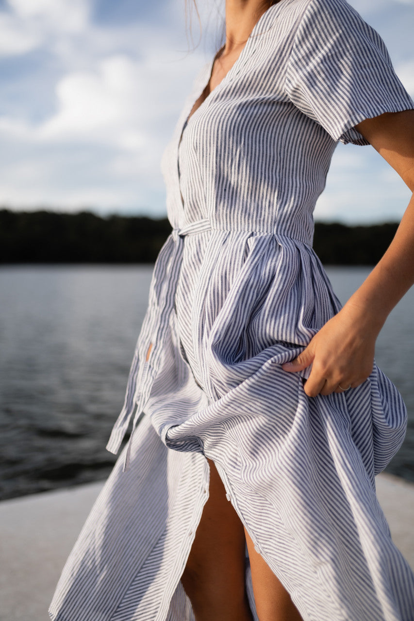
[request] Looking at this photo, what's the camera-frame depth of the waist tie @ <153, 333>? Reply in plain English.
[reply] The waist tie @ <153, 333> appears at a camera distance of 1081 millimeters.
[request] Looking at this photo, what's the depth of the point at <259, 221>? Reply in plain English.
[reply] The point at <259, 221> appears at a camera distance of 941 millimeters.
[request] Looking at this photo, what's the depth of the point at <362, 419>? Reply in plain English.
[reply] The point at <362, 419> appears at a camera distance of 882 millimeters.
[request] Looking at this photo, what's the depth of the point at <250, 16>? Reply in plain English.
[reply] The point at <250, 16> appears at a camera distance of 1039 millimeters.
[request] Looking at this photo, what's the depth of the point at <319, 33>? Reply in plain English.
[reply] The point at <319, 33> appears at a camera distance of 866 millimeters.
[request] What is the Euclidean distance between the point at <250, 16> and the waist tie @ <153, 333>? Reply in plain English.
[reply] As the crow flies, the point at <250, 16> to the waist tie @ <153, 333> is 514 millimeters.
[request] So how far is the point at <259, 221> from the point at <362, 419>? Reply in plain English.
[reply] A string stretched from the point at <259, 221> to the point at <362, 419> would measure 302 millimeters.
